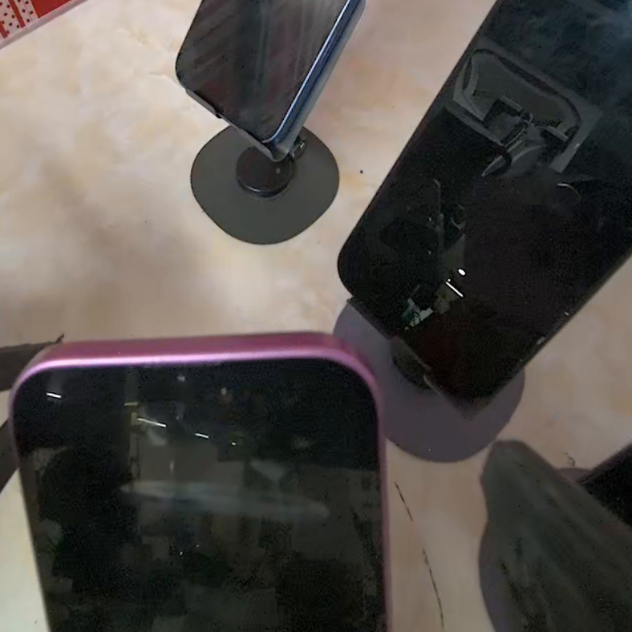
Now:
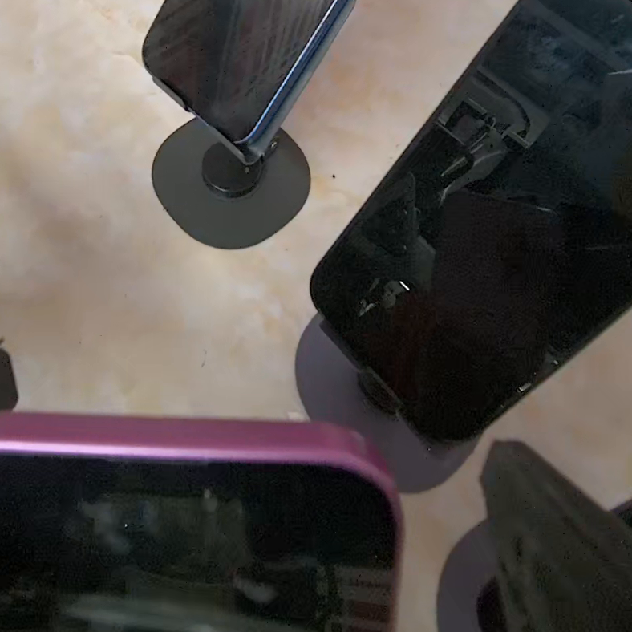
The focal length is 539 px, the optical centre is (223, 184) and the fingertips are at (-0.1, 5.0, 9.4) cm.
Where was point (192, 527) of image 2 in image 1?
[214, 420]
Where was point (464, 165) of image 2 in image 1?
[469, 141]
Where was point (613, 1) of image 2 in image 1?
out of view
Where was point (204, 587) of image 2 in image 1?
[228, 468]
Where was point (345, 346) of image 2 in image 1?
[376, 321]
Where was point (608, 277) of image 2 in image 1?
[609, 229]
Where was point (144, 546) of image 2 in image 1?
[178, 438]
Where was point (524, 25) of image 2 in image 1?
[511, 9]
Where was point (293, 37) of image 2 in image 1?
[314, 42]
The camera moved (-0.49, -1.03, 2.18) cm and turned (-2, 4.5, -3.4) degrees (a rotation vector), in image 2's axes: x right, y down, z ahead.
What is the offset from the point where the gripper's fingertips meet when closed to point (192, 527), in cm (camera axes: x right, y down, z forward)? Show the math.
Match in image 1: (214, 420)
Lens distortion: small
Without the rotation = (214, 420) rotated by (2, -4.5, 3.4) degrees = (159, 397)
Shift in y = 397 − 527 = -130 px
Pixels from centre = 397 − 184 = 213 px
Depth = (focal length × move down − pixels from centre × move ahead) / shift = (539 × (-1.03) − 213 × 2.18) / (-130) = (-555.17 − 464.34) / (-130) = -1019.51 / (-130) = 7.8 cm
Right of the camera ≈ -0.5 cm
Down from the camera ≈ 4.7 cm
Offset = (right, down, depth) − fingertips = (-0.5, 4.7, 7.8) − (-0.1, 5.0, 9.4) = (-0.4, -0.3, -1.6) cm
Is that point where the fingertips would close? maybe
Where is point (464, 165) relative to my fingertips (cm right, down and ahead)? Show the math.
Match in image 1: (469, 141)
Lens distortion: small
Without the rotation = (469, 141) rotated by (2, -4.5, 3.4) degrees = (423, 137)
Shift in x = 423 − 464 = -41 px
Pixels from centre = 423 − 223 = 200 px
Depth = (focal length × move right − pixels from centre × move ahead) / shift = (539 × (-0.49) − 200 × 2.18) / (-41) = (-264.11 − 436) / (-41) = -700.11 / (-41) = 17.1 cm
Right of the camera = (x − centre x) × depth / focal length = (464 − 223) × 17.1 / 539 = 7.6 cm
Down from the camera = (y − centre y) × depth / focal length = (165 − 184) × 17.1 / 539 = -0.6 cm
Offset = (right, down, depth) − fingertips = (7.6, -0.6, 17.1) − (-0.1, 5.0, 9.4) = (7.7, -5.6, 7.7) cm
Is that point where the fingertips would close? no
